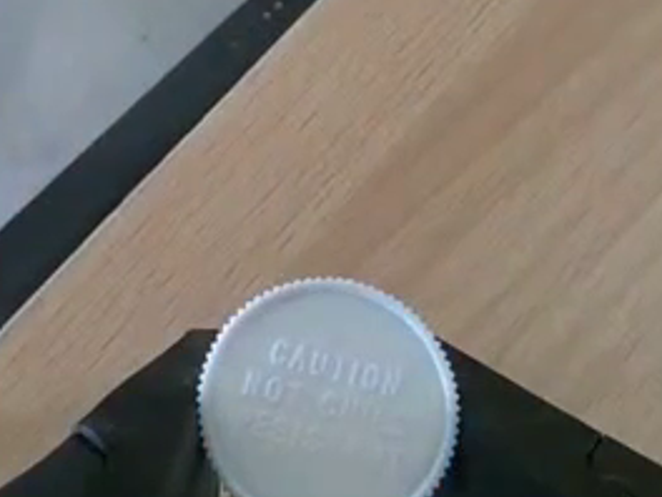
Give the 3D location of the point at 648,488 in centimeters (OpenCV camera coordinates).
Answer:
(2.6, 1.9, 6.9)

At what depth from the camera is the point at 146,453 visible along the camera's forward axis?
0.228 ft

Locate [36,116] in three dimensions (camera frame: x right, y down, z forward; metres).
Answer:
(-0.447, -0.200, 1.188)

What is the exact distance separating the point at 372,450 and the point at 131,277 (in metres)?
0.075

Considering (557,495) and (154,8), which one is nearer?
(557,495)

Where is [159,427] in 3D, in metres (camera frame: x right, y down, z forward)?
(-0.016, 0.017, 0.075)

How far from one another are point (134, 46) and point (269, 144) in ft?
3.747

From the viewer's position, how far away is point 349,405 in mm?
83

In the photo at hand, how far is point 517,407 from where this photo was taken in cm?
8.4

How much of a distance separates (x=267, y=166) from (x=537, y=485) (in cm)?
9.1

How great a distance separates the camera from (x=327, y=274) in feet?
0.473

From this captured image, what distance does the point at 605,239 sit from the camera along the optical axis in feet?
0.482

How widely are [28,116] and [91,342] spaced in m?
1.148

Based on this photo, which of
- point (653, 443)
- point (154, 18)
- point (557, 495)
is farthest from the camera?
point (154, 18)

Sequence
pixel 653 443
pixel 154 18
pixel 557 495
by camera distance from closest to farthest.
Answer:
1. pixel 557 495
2. pixel 653 443
3. pixel 154 18

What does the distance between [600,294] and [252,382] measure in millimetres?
82

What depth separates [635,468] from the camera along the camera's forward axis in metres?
0.073

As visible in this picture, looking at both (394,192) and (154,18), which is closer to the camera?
(394,192)

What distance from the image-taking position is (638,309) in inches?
5.67

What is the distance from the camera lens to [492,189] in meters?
0.149

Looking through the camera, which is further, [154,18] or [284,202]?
[154,18]

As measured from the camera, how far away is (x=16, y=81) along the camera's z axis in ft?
3.941
